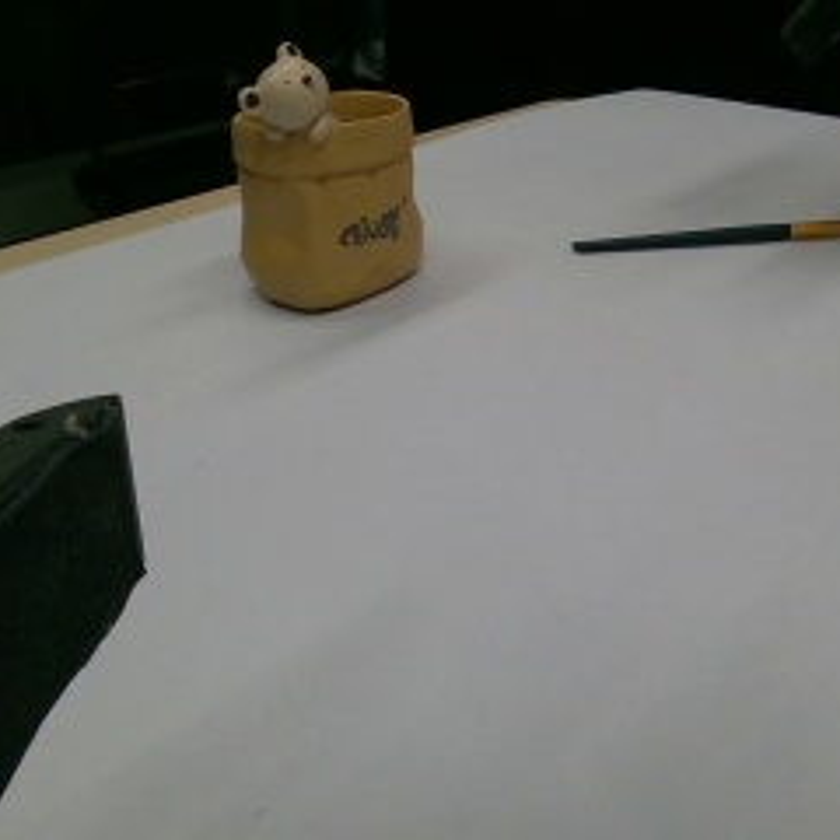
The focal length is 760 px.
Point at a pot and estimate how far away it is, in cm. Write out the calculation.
Position in the image: (330, 201)
Opposite edges: (315, 65), (338, 305)
Size in pixels = √((338 - 315)² + (305 - 65)²) = 241 px
Physical size ≈ 9.6 cm
Depth = focal length · physical size / size in pixels = 760 · 9.6 / 241 = 30.3 cm
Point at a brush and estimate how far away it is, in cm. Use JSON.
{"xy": [715, 232], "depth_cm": 38.5}
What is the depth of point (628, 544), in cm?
21.1
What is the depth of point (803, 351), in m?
0.29
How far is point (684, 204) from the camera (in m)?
0.43
